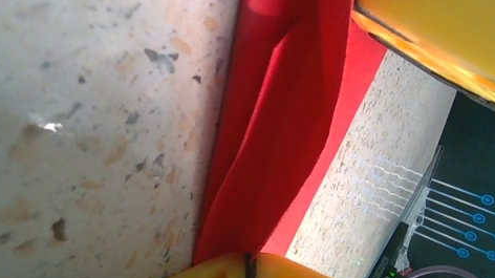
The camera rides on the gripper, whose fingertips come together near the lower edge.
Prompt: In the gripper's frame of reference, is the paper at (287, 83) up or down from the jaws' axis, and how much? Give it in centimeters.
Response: About 4.4cm up.

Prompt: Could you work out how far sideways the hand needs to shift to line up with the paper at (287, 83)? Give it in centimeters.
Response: About 0.7cm right, I think.

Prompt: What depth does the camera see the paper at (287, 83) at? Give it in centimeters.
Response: Estimated at 7.9cm.

